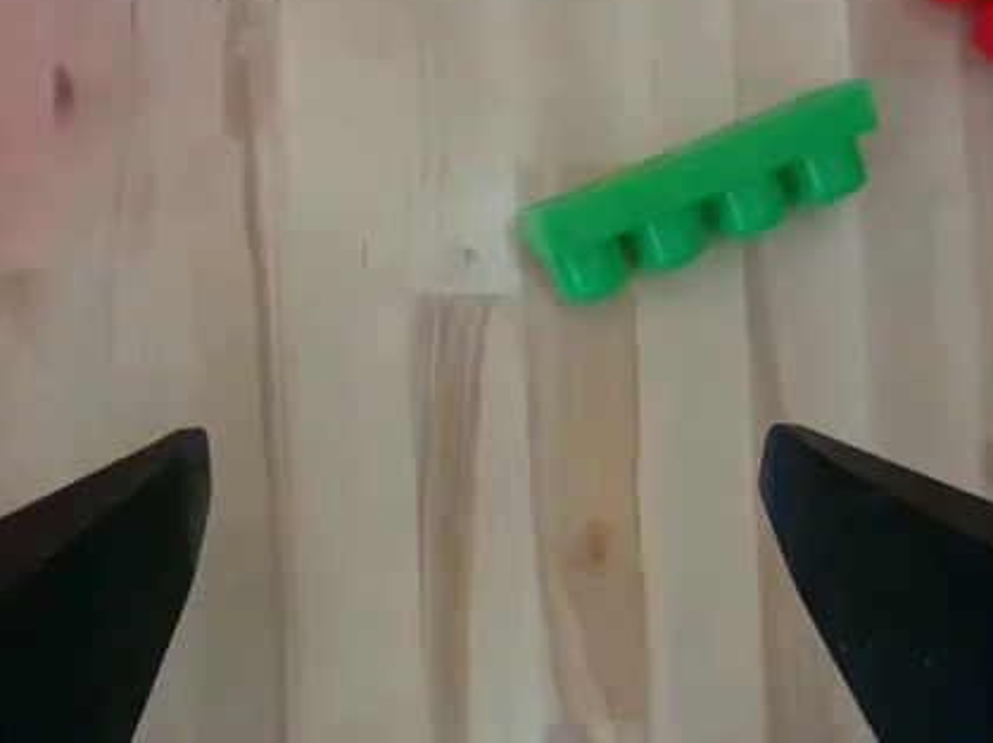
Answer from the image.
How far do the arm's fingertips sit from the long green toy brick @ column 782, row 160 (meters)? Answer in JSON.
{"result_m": 0.210}

